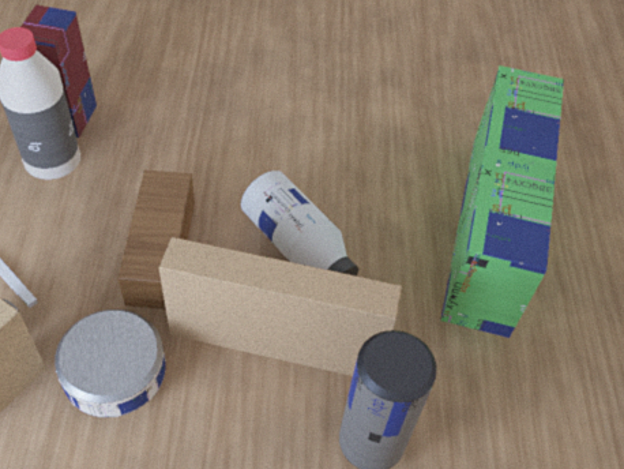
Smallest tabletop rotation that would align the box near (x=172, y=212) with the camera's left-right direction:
87°
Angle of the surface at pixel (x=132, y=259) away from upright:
90°
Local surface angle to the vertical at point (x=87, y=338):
90°
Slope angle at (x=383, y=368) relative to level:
0°
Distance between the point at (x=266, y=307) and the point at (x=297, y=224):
112 millimetres
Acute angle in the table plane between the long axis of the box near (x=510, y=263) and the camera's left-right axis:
75°
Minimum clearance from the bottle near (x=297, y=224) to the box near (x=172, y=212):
48 millimetres
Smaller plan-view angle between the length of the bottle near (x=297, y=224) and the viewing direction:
43°
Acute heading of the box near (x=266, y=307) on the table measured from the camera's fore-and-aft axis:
83°
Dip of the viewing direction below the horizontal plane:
52°
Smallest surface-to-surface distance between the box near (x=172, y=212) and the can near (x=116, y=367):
22 millimetres
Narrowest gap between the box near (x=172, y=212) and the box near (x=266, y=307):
4 millimetres
